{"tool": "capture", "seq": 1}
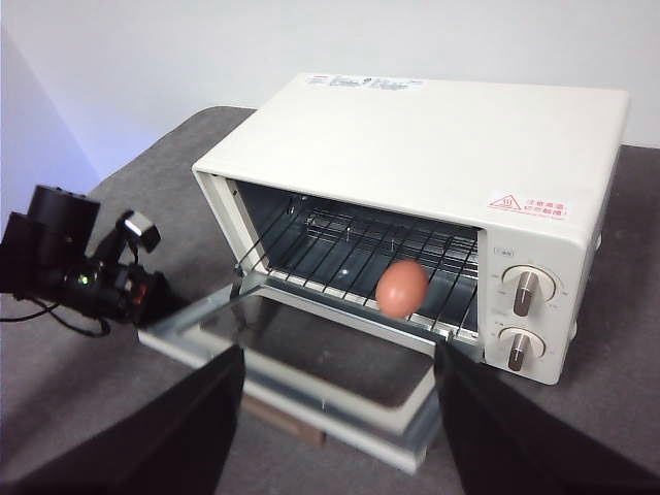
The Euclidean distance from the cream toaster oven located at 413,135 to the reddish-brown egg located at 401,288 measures 14.0 cm.
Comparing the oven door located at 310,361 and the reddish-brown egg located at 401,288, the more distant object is the oven door.
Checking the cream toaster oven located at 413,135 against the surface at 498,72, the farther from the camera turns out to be the surface at 498,72.
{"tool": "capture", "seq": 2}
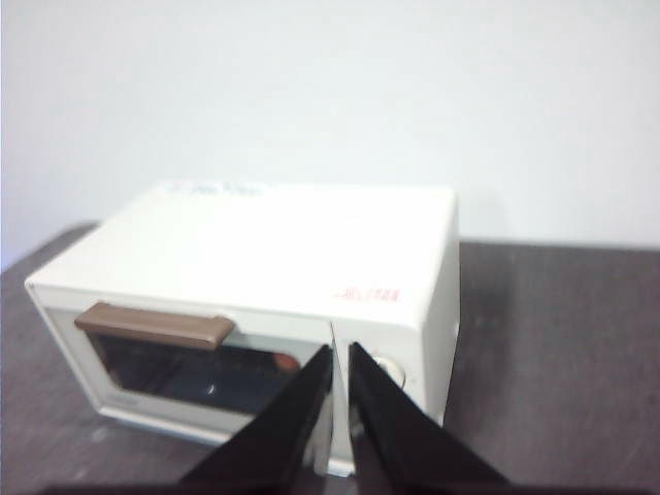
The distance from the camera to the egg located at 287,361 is 36.8 cm.
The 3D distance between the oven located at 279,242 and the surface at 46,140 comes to 73.2 cm.
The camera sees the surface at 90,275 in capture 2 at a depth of 41.2 cm.
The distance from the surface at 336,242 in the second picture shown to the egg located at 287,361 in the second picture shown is 10.6 cm.
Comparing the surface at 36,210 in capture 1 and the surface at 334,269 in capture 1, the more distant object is the surface at 334,269 in capture 1.
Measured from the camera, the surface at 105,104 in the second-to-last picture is 125.3 cm away.
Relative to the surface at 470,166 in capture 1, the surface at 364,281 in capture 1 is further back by 17.9 cm.
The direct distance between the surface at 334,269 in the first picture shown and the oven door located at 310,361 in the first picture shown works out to 12.2 cm.
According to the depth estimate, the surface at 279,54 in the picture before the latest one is 86.0 cm from the camera.
